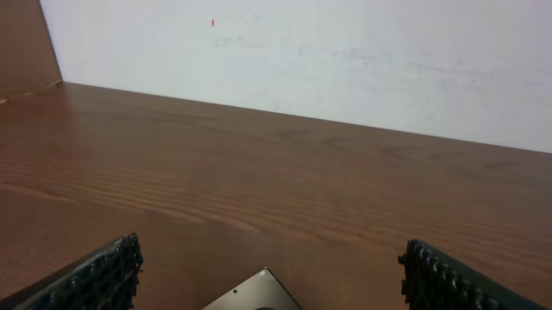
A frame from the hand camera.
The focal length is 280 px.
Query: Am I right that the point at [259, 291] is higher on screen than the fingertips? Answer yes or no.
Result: no
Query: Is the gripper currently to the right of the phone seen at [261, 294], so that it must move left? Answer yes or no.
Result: yes
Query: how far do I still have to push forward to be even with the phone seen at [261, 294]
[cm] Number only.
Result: 9.9
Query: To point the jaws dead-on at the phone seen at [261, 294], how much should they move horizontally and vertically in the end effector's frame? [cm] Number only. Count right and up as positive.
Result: (-1.4, -14.9)
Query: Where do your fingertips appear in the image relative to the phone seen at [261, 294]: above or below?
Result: above
